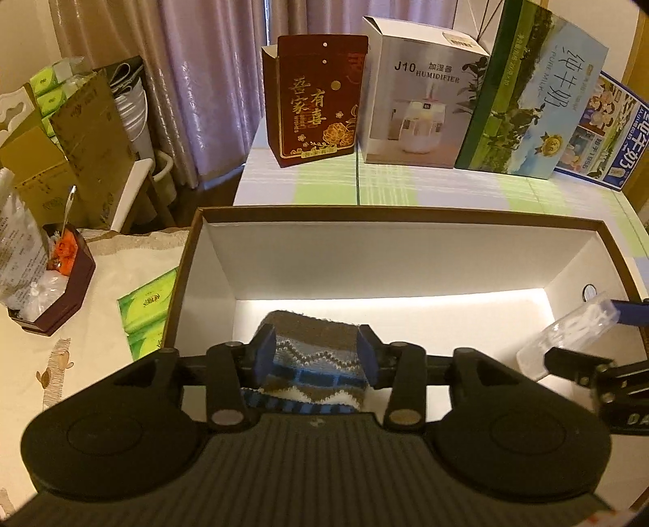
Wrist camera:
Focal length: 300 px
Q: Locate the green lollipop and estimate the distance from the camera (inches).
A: No green lollipop in view, so I can't say.
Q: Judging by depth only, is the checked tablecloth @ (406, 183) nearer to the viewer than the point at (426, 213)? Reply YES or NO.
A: NO
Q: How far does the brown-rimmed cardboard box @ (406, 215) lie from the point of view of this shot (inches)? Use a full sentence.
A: The range from the camera to the brown-rimmed cardboard box @ (406, 215) is 7.2 in.
